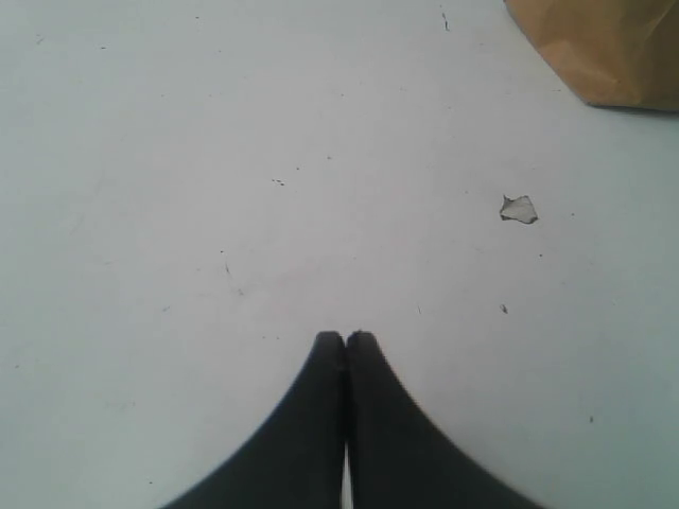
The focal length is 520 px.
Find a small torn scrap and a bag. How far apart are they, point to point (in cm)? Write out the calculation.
Small torn scrap: pixel (520, 209), depth ≈ 29.8 cm
Bag: pixel (611, 48), depth ≈ 33.9 cm
Gap in the image plane ≈ 12.8 cm
Depth gap = 33.9 - 29.8 = 4.1 cm
Distance = sqrt(gap in the image plane^2 + depth gap^2) = sqrt(12.8^2 + 4.1^2) = 13.4 cm
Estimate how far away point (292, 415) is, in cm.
8.1
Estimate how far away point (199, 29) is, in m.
0.429
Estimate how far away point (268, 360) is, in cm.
23.7
